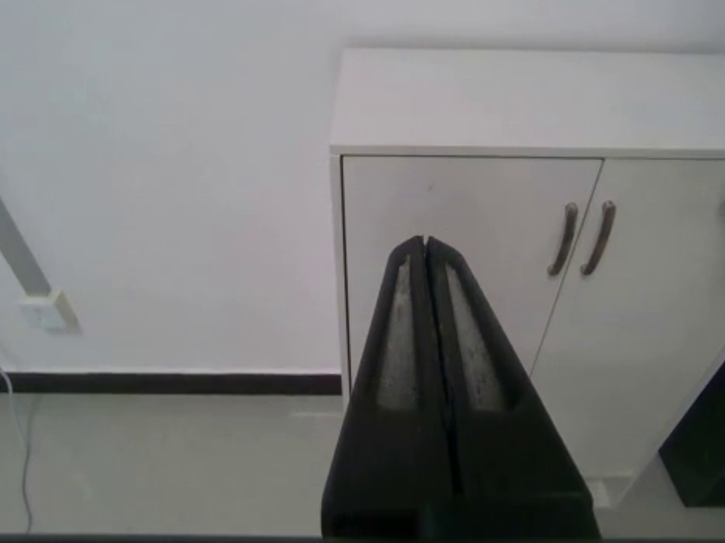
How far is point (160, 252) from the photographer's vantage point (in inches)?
35.33

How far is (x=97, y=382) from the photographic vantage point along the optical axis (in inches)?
44.56

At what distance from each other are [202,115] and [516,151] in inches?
18.59

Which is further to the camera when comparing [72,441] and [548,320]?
[72,441]

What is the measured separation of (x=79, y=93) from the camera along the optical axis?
0.71 m

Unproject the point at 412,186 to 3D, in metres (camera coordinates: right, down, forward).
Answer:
(0.047, -0.079, 0.477)

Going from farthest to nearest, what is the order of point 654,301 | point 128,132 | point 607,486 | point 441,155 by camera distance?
point 607,486 → point 128,132 → point 654,301 → point 441,155

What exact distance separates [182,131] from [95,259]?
318mm

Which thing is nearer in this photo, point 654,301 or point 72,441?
point 654,301

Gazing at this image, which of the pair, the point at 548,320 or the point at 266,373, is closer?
the point at 548,320

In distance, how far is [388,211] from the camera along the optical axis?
49.5cm

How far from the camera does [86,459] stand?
3.482ft

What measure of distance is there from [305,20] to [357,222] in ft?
1.03

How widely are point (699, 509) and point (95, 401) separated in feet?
4.25

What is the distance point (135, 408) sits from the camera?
1137 millimetres

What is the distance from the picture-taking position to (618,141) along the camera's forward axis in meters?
0.46

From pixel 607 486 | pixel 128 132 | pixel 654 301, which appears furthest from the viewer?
pixel 607 486

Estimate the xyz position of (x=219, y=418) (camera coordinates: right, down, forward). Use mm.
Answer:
(-308, 319, 1118)

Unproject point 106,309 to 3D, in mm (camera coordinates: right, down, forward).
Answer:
(-487, 73, 992)

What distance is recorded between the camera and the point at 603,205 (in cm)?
49.7

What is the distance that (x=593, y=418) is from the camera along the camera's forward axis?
29.41 inches

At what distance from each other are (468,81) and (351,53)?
16.5cm

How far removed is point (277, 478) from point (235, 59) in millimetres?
777
